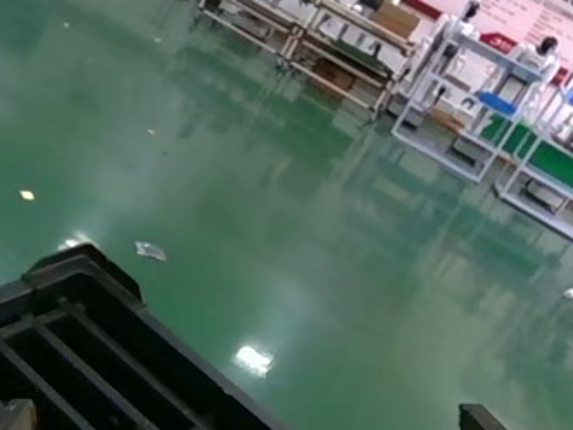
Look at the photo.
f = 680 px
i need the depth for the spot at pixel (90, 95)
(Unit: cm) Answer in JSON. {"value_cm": 348.7}
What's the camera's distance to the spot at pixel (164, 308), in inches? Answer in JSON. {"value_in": 85.5}
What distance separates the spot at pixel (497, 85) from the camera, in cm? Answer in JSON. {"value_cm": 616.5}
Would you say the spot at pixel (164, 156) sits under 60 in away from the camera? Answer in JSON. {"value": false}
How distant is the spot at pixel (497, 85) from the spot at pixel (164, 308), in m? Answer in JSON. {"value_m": 4.813}
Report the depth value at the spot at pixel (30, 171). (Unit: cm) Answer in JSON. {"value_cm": 243.4}
